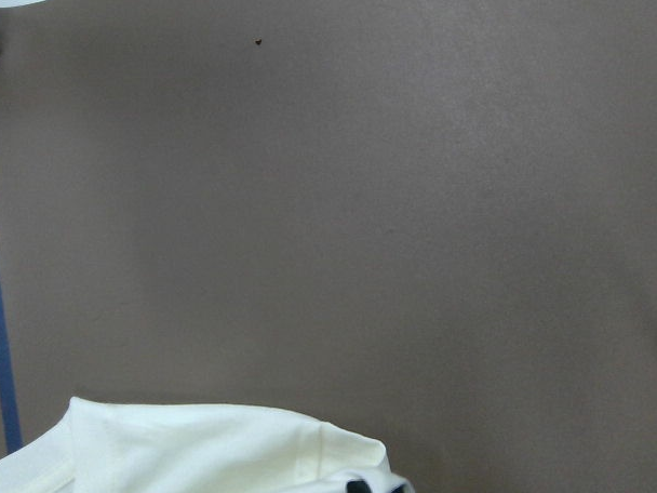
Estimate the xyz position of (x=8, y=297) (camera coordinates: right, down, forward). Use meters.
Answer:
(-0.182, 0.029, 0.285)

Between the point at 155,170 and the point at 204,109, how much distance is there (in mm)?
43

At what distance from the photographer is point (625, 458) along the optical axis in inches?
8.13

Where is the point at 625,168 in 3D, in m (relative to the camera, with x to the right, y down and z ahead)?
(0.132, -0.035, 0.221)

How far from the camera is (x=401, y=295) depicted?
23.6 centimetres

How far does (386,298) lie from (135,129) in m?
0.169

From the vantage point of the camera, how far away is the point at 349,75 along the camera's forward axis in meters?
0.257

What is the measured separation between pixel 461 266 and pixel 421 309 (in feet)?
0.090

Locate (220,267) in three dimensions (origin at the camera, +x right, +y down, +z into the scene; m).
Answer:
(-0.055, 0.011, 0.258)

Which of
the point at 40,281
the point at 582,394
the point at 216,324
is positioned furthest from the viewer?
the point at 40,281

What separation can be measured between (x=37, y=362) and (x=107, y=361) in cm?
4.4

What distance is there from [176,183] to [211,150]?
0.085 feet

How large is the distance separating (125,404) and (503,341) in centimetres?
19.0

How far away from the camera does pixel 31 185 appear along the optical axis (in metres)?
0.292

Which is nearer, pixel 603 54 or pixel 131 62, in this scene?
pixel 603 54

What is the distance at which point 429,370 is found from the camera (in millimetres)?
229

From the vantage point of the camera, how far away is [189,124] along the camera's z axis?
274 mm

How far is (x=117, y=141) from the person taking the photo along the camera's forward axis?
283 mm

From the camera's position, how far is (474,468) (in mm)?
219

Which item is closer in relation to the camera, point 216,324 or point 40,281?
point 216,324

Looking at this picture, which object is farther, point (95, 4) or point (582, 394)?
point (95, 4)

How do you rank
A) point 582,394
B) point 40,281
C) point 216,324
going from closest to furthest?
point 582,394 < point 216,324 < point 40,281

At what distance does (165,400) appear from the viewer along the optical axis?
0.255 metres
